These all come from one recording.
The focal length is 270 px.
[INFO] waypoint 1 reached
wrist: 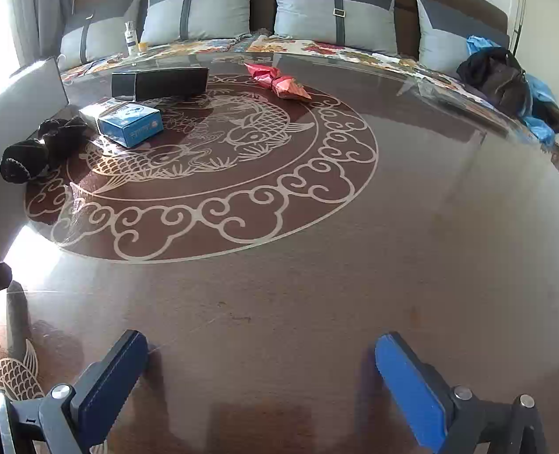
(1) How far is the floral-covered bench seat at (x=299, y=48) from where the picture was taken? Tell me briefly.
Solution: Around 82.8 cm.
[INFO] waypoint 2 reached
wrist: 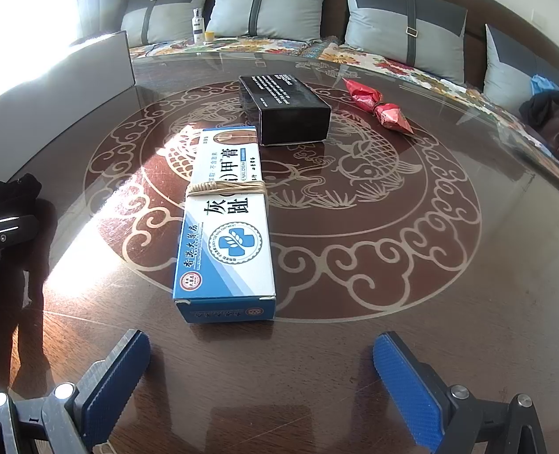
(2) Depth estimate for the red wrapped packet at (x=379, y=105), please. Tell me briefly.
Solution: It's about 25.6 cm away.
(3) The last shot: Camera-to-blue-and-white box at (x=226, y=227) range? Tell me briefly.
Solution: Roughly 12.1 cm.
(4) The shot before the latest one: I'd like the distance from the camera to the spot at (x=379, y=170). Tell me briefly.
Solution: Roughly 20.1 cm from the viewpoint.
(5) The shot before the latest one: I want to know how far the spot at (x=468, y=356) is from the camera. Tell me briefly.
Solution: 10.5 cm, roughly.
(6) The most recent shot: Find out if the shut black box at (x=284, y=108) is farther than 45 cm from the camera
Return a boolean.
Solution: False
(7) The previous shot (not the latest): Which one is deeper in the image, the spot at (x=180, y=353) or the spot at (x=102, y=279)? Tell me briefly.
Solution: The spot at (x=102, y=279) is the more distant one.
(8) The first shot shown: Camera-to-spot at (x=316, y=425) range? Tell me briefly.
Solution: 8.6 cm, roughly.
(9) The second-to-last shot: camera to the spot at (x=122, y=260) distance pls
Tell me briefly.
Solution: The camera is 13.3 cm from the spot at (x=122, y=260).
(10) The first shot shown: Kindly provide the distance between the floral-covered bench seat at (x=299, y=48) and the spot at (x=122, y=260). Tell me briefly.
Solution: roughly 97.8 cm
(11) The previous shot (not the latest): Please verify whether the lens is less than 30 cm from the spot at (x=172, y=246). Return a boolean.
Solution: True
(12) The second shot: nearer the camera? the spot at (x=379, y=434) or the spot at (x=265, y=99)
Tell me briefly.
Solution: The spot at (x=379, y=434) is in front.
